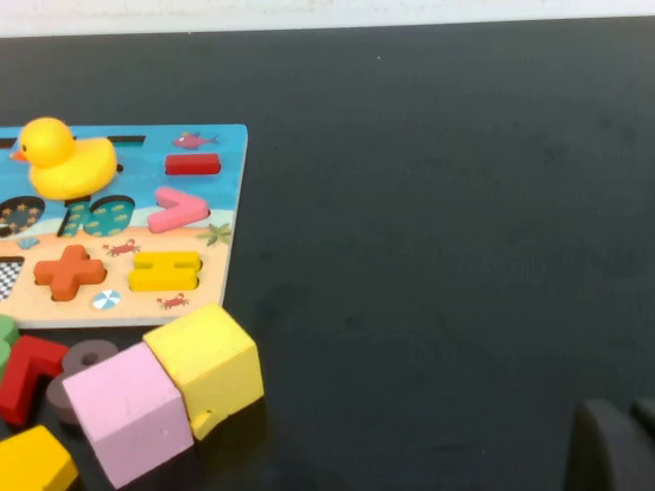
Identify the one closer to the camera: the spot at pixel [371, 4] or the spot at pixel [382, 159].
The spot at pixel [382, 159].

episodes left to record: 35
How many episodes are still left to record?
35 episodes

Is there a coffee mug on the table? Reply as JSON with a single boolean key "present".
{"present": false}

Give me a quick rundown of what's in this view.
A dark tabletop with a beach-themed puzzle board at the left, with a yellow rubber duck sitting on it. Colored blocks and loose pieces, including a pink cube and a yellow one, are clustered below the board. The right side of the table is mostly empty, with a dark, blurry gripper part at the lower right corner.

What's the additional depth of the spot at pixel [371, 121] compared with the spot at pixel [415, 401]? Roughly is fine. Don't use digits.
Sixteen centimetres.

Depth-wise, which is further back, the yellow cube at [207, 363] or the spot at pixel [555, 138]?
The spot at pixel [555, 138].

